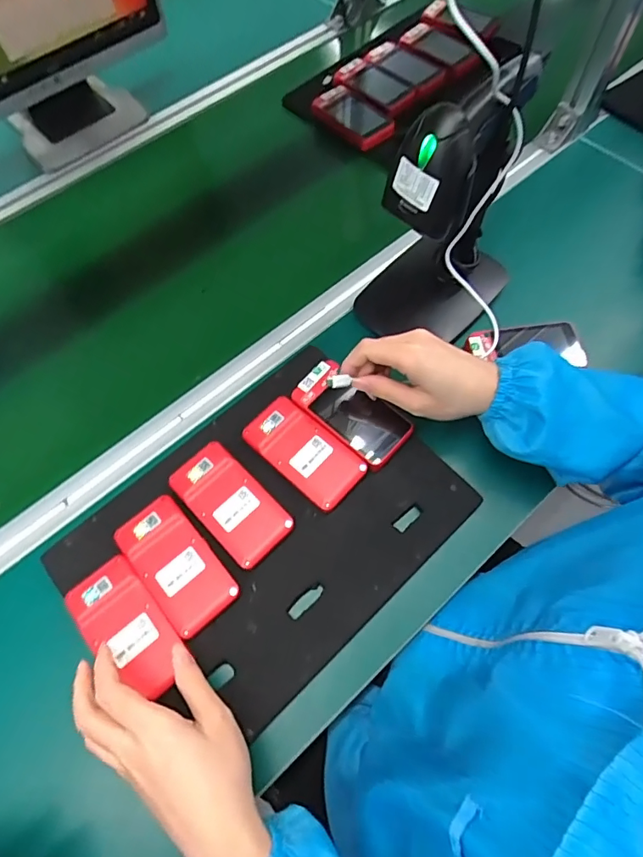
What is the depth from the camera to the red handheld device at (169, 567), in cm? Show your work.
Edges: (137, 513), (215, 617)
Real size across the view ≈ 11.8 cm
Size in pixels = √((215 - 137)² + (617 - 513)²) = 130 px
Focal length ≈ 480 px
Depth = focal length · real size / size in pixels = 480 · 11.8 / 130 = 43.6 cm
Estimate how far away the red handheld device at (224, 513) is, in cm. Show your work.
Edges: (187, 460), (272, 549)
Real size across the view ≈ 11.7 cm
Size in pixels = √((272 - 187)² + (549 - 460)²) = 123 px
Depth = focal length · real size / size in pixels = 480 · 11.7 / 123 = 45.7 cm
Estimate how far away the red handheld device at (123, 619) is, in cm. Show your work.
Edges: (87, 576), (167, 690)
Real size across the view ≈ 11.9 cm
Size in pixels = √((167 - 87)² + (690 - 576)²) = 139 px
Depth = focal length · real size / size in pixels = 480 · 11.9 / 139 = 41.1 cm
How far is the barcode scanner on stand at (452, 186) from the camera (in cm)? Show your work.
Edges: (486, 78), (422, 329)
Real size across the view ≈ 26.3 cm
Size in pixels = √((486 - 422)² + (329 - 78)²) = 259 px
Depth = focal length · real size / size in pixels = 480 · 26.3 / 259 = 48.7 cm
